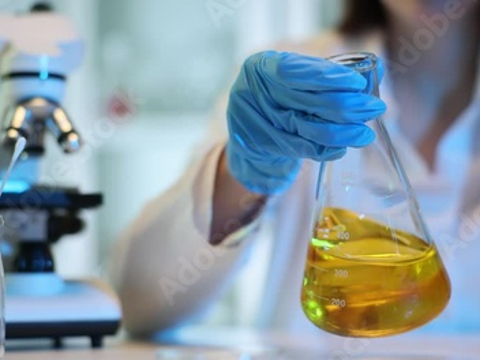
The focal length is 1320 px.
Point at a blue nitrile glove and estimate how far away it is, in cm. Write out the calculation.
Position in the image: (293, 117)
Endpoints: (227, 152), (382, 71)
Span in pixels = √((382 − 227)² + (152 − 71)²) = 175 px
True span ≈ 12.3 cm
Depth = focal length × true span ÷ span in pixels = 1320 × 12.3 ÷ 175 = 92.8 cm
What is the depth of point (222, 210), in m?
1.12
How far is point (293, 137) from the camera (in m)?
0.94
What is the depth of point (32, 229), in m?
1.07
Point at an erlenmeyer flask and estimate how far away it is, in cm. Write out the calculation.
Position in the image: (370, 242)
Endpoints: (356, 53), (378, 334)
Span in pixels = √((378 − 356)² + (334 − 53)²) = 282 px
True span ≈ 18.9 cm
Depth = focal length × true span ÷ span in pixels = 1320 × 18.9 ÷ 282 = 88.5 cm
